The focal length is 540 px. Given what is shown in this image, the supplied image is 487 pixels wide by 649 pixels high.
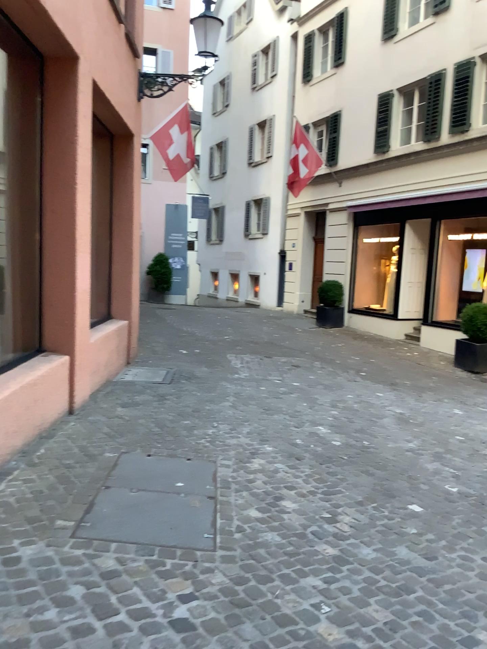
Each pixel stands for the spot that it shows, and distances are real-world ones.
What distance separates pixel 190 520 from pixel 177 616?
2.85 ft

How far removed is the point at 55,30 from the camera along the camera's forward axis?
4125 mm

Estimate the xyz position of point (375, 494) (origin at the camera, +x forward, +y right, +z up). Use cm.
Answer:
(370, 91, -121)

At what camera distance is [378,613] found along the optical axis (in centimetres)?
231

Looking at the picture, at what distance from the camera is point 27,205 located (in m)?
4.77

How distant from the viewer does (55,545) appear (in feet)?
8.31

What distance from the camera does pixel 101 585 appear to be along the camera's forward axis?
2258mm

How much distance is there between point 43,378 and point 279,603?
266 centimetres

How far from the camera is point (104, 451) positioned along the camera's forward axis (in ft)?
12.9

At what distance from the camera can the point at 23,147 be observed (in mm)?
4660

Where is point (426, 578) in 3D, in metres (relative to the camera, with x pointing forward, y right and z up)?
(2.67, 0.91, -1.29)

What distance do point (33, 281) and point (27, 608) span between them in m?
3.31

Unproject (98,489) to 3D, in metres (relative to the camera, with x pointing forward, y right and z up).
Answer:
(3.24, -0.86, -1.03)

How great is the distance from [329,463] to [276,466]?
463 mm

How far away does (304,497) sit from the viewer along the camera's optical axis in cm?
353

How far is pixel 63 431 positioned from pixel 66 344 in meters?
0.85

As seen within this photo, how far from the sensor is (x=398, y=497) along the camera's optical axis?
3705 mm
